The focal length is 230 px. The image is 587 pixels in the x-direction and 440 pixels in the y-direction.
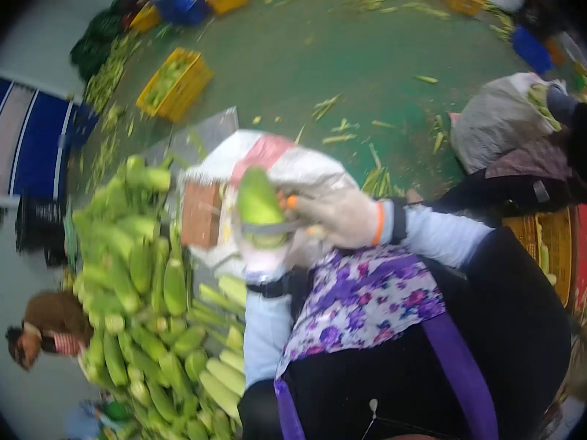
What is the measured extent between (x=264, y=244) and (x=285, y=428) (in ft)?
0.942

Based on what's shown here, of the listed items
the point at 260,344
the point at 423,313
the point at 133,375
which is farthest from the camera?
the point at 133,375

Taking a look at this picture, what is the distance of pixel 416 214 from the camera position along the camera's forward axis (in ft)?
1.077

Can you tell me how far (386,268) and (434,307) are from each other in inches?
4.09

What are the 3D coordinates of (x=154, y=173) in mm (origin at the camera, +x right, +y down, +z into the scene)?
(-460, -156, 639)

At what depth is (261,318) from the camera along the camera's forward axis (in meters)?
0.370

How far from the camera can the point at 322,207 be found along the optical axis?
1.071 feet

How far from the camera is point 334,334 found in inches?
9.18

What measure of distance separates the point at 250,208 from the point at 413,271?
262 millimetres

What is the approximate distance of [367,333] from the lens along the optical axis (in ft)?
0.700

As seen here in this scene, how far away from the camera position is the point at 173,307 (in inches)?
24.71

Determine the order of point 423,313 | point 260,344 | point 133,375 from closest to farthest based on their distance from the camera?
point 423,313 → point 260,344 → point 133,375

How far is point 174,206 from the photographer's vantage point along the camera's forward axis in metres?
0.696

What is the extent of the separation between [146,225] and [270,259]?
0.478m

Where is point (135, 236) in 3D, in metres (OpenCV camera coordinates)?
(-0.489, 0.046, 0.573)

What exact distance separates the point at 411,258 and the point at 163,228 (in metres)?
0.714

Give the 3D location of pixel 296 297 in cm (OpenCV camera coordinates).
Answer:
(0.6, 14.6, 41.1)

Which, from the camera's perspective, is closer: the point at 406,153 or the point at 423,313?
the point at 423,313

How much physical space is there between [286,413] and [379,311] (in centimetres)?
15.9

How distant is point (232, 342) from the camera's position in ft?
1.954

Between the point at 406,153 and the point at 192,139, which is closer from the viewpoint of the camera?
the point at 192,139

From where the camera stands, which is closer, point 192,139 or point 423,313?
point 423,313

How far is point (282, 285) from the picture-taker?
15.53 inches
